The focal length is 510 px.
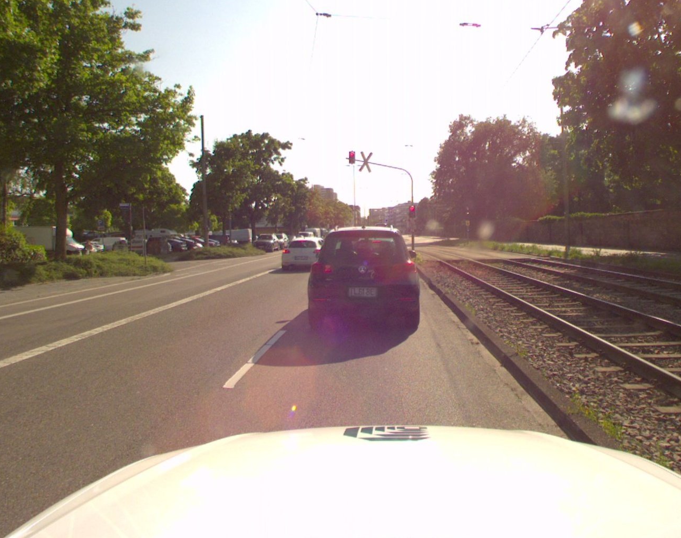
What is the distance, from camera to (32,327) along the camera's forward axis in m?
9.42

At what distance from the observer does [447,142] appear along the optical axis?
72.8 metres

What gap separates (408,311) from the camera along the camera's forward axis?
26.2 feet

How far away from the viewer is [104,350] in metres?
7.16

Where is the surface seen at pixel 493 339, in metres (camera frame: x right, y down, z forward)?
(2.08, 0.93, 6.83)

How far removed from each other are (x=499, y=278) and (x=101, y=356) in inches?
501

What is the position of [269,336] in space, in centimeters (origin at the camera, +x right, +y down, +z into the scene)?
(-103, 98, 786)

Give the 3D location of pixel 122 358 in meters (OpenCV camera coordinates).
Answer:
(-2.72, 1.10, 6.78)

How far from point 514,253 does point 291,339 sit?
83.5ft

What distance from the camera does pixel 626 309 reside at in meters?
8.67

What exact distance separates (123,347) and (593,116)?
22.6 m

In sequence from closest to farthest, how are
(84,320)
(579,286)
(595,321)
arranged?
(595,321)
(84,320)
(579,286)

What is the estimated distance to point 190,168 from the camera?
4183 cm

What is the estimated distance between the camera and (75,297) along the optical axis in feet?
50.1

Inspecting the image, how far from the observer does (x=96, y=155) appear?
23.4 metres

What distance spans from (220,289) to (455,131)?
62.5 m

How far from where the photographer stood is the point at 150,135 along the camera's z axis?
22023 millimetres

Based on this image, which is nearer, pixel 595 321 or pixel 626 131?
pixel 595 321

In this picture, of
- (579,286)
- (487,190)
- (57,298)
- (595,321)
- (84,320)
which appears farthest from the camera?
(487,190)

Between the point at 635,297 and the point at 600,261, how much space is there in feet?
29.1

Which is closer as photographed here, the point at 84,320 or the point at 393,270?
the point at 393,270

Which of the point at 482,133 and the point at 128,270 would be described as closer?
the point at 128,270

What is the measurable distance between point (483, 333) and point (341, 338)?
80.8 inches
